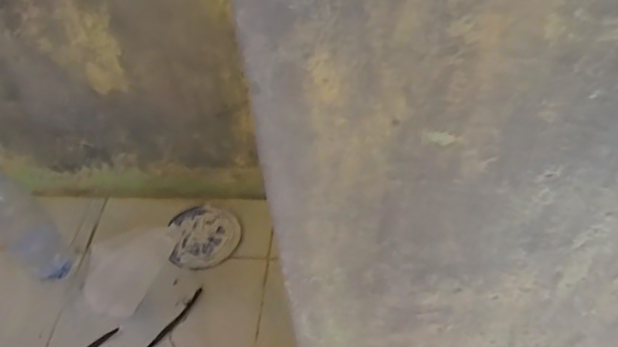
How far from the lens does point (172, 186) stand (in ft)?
3.134

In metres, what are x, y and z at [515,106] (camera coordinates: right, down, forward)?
(0.094, -0.031, 0.233)

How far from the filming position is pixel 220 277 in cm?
85.2

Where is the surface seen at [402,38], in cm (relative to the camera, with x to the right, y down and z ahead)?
(3.8, -5.4, 21.3)

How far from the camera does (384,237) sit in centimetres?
31.5

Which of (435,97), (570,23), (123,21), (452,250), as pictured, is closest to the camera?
(570,23)

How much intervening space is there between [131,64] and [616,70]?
67.4cm

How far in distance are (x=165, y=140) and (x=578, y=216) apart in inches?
27.92

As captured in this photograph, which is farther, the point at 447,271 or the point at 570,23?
the point at 447,271

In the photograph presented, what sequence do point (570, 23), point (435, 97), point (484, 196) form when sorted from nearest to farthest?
point (570, 23) < point (435, 97) < point (484, 196)

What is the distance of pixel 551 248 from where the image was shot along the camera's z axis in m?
0.316

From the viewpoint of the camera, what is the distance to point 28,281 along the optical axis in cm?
84.8

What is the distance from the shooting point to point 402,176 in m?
0.274

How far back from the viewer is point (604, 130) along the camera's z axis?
24.1cm

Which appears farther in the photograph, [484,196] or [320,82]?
[484,196]

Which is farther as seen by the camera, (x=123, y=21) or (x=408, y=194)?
(x=123, y=21)

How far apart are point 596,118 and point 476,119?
5.6 cm

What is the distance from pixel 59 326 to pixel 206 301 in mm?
214

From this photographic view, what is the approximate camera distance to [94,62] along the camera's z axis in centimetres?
76.8

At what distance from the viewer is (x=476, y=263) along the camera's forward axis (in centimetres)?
32.9

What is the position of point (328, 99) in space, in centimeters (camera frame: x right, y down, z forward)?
(0.9, -3.3, 23.8)

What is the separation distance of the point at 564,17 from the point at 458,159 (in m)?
0.085

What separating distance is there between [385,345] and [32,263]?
2.101 ft
